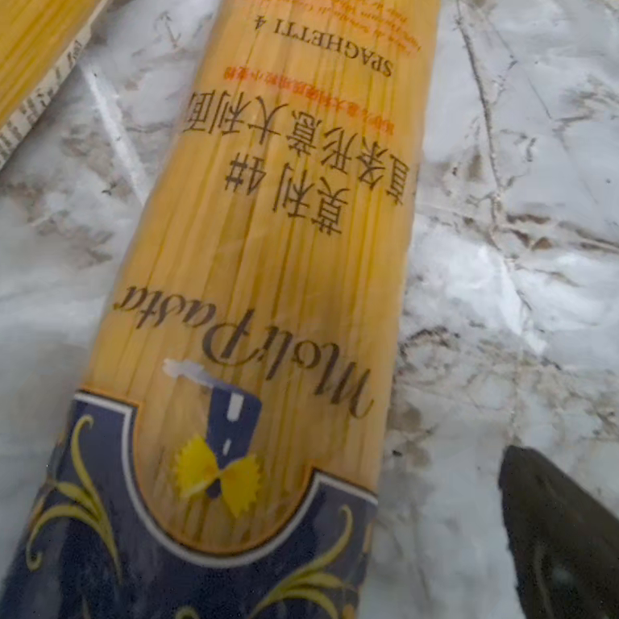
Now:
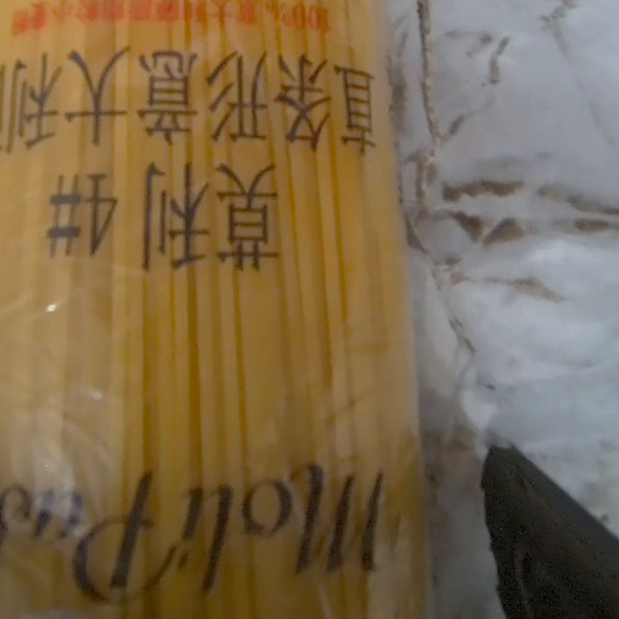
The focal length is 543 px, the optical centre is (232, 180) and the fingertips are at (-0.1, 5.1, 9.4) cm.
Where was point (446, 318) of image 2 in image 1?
[513, 289]
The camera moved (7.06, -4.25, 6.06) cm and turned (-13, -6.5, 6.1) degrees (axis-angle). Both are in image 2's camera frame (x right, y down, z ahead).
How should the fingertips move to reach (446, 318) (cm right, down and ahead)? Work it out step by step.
In image 1: (513, 289)
Lens distortion: small
Without the rotation = (513, 289) rotated by (13, 6.5, -6.1) degrees = (596, 132)
Disparity in y = 132 - 318 = -186 px
Pixels from centre = 132 - 180 = -48 px
Depth = (focal length × move down - pixels from centre × move ahead) / disparity = (543 × (-4.25) - (-48) × 6.06) / (-186) = (-2307.75 - (-290.88)) / (-186) = -2016.87 / (-186) = 10.8 cm
Right of the camera ≈ 4.3 cm
Down from the camera ≈ 2.6 cm
Offset = (right, down, depth) - fingertips = (4.3, 2.6, 10.8) - (-0.1, 5.1, 9.4) = (4.4, -2.5, 1.4) cm
Would the fingertips close on that exact spot? no
